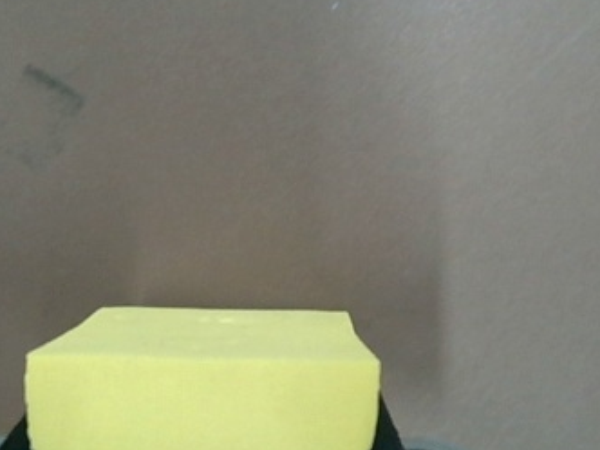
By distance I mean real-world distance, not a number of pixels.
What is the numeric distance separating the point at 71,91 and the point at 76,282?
0.172 feet

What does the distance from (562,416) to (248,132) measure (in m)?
0.106

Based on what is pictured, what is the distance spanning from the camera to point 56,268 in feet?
0.609

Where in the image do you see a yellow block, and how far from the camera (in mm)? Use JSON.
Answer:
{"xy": [201, 443], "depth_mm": 126}

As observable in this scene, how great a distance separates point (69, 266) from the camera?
18.5 cm

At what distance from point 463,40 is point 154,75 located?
3.30 inches

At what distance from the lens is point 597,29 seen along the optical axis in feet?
0.606

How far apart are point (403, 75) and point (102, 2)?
86 millimetres

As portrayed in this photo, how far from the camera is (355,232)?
184mm

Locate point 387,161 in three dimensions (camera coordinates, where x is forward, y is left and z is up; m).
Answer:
(0.185, -0.023, 0.017)

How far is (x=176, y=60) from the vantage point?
18.7 cm

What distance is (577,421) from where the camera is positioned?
180 mm

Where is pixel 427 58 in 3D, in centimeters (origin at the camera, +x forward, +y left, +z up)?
(18.6, -3.4, 4.4)

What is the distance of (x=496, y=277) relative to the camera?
0.182 m

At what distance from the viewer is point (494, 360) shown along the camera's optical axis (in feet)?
0.595

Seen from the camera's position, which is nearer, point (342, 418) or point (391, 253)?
point (342, 418)

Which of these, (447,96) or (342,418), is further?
(447,96)
